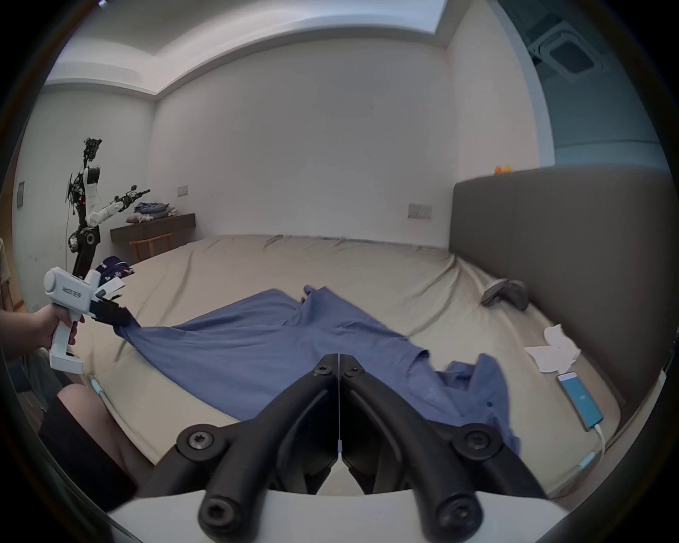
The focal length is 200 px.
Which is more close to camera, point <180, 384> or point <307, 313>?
point <180, 384>

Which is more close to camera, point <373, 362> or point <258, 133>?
point <373, 362>

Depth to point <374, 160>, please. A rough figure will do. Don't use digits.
four feet

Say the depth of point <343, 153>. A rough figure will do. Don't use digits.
four feet

